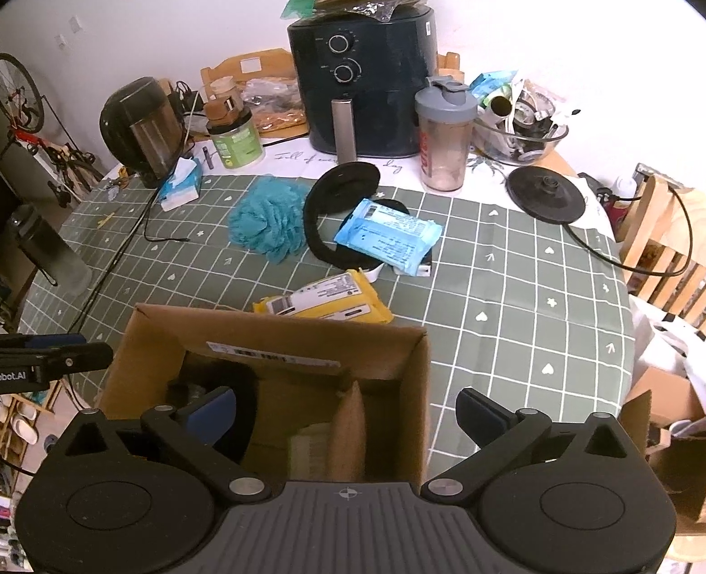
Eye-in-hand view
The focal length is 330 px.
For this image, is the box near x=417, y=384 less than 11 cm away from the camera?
Nope

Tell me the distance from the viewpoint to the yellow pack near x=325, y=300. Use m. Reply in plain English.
Seen from the camera, the yellow pack near x=325, y=300 lies at a depth of 0.397 m.

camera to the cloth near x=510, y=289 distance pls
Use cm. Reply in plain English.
Relative to the camera, the cloth near x=510, y=289 sits at a depth of 41.7 cm.

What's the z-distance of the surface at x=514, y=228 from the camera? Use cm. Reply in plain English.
From the lens, the surface at x=514, y=228 is about 48.1 cm away.

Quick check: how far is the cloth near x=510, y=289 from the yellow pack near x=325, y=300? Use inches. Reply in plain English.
The straight-line distance between the cloth near x=510, y=289 and the yellow pack near x=325, y=300 is 9.6 in.

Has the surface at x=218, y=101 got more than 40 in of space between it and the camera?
Nope

